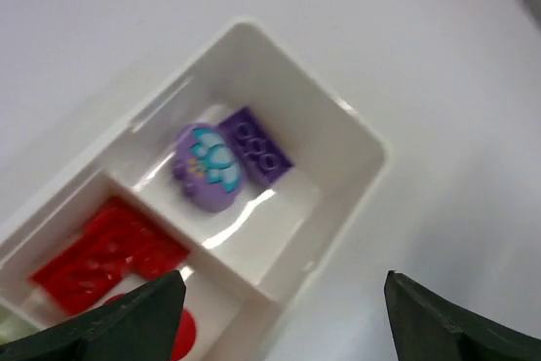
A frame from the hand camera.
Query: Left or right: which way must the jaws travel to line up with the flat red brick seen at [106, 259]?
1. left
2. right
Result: 1
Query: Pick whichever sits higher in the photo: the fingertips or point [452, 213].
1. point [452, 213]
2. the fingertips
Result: 1
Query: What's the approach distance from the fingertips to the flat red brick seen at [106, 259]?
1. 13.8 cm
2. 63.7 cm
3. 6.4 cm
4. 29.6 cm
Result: 3
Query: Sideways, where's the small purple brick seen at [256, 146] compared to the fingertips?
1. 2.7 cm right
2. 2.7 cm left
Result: 2
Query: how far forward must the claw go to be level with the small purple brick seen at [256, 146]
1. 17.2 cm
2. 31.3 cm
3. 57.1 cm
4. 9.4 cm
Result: 1
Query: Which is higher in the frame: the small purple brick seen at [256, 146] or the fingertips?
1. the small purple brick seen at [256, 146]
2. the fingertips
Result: 1
